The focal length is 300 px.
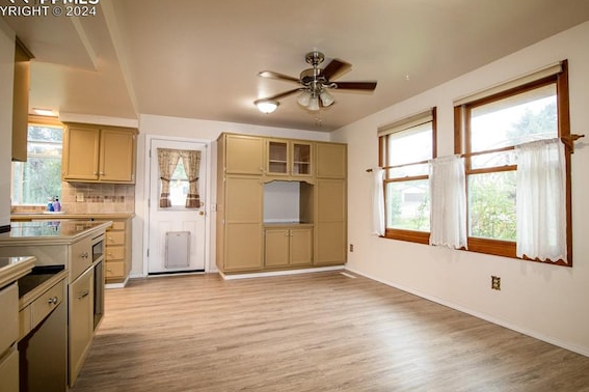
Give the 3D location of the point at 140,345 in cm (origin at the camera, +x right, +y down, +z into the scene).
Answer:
(-122, 120, 240)

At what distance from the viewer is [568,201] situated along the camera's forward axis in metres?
2.34

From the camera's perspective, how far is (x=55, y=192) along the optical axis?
4479 mm

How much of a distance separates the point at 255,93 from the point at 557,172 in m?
3.18

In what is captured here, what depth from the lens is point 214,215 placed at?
16.7 ft

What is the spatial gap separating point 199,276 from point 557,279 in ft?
14.3

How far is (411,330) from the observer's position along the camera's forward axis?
2663 millimetres

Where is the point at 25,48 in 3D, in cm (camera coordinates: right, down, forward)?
(-198, -109, 229)

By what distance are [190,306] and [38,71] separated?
2.72 meters

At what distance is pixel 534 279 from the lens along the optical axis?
2531 mm

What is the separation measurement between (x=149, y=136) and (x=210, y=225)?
66.9 inches

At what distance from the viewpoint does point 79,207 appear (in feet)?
14.7

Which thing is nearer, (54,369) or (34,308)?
(34,308)

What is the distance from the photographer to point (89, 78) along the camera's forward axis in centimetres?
303

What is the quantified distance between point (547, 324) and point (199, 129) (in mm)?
5016

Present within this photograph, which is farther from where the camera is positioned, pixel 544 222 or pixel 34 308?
pixel 544 222

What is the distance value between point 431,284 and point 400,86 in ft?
7.83

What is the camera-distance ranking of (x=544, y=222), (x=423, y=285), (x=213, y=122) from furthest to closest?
(x=213, y=122) > (x=423, y=285) > (x=544, y=222)

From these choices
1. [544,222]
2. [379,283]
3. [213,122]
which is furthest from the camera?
[213,122]

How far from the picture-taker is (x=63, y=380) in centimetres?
160

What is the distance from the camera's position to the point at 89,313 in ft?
6.68

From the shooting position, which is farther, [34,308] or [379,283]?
[379,283]

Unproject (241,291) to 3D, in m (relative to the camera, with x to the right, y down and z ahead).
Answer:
(-0.68, 1.24, 3.88)
